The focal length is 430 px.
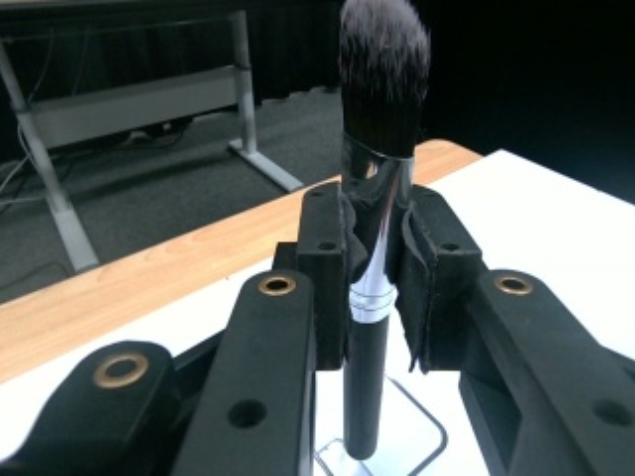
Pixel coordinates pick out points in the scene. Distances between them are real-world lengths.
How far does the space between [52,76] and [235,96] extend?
0.629 m

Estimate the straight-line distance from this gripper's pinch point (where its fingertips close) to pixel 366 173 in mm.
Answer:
19

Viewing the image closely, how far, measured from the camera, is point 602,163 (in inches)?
33.41

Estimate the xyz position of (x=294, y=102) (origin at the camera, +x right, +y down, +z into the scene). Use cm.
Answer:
(-12.8, -78.5, 249.5)

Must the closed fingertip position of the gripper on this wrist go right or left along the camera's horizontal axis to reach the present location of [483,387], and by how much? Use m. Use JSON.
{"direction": "right", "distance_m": 0.020}

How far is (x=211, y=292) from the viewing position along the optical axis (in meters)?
0.342

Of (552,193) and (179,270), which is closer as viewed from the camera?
(179,270)

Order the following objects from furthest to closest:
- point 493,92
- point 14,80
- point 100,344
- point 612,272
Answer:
point 14,80
point 493,92
point 612,272
point 100,344

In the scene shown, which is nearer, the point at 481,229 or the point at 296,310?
the point at 296,310

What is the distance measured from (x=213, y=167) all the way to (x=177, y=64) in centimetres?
43.9

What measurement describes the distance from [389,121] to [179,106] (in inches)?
67.71

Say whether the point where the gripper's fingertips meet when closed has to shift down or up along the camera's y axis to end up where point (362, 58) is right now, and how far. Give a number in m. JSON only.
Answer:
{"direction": "up", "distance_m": 0.029}

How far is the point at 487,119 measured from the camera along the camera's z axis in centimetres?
109.5

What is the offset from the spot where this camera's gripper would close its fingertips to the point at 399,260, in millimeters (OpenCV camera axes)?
(9, 10, -8)

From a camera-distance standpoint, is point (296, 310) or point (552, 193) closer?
point (296, 310)

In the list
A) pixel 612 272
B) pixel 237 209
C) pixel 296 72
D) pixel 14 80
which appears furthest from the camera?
pixel 296 72

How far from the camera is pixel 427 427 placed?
0.165 meters

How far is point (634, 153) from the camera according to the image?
2.588ft

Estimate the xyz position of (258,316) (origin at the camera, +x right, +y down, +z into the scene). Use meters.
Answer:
(-0.009, 0.012, 0.068)

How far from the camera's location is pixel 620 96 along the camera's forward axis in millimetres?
787

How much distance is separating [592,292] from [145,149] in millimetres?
1987

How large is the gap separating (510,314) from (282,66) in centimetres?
236.9

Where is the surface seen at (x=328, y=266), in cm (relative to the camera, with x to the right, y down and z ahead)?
(0.2, 0.5, 8.1)

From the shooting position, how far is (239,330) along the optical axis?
0.065 m

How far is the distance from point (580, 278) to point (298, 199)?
0.290 metres

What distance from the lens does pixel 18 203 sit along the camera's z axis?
1670 mm

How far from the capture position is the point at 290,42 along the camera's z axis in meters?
2.193
